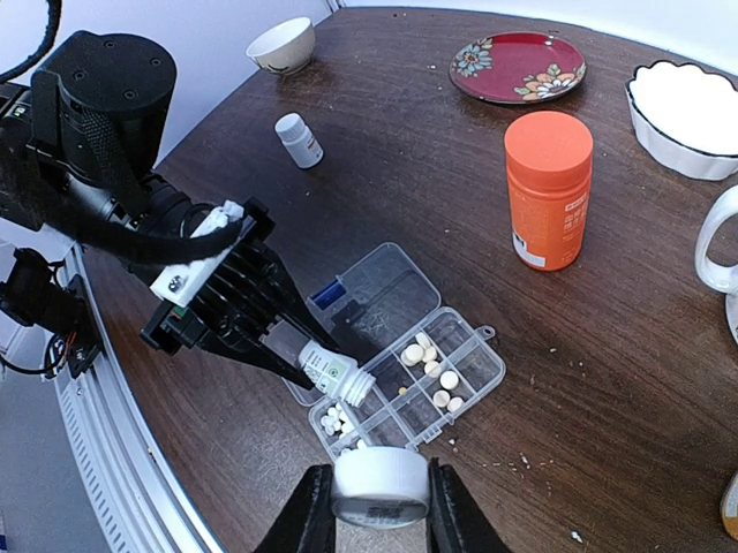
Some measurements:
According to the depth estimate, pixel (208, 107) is 64.1 centimetres from the camera.
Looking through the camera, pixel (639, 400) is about 20.2 centimetres away.
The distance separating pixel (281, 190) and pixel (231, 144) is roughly 17.3 centimetres.
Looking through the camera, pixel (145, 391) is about 34.3 centimetres away.
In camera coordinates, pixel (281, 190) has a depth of 41.9 centimetres.
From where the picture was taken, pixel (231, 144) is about 51.9 centimetres away.
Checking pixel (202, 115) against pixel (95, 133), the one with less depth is pixel (95, 133).
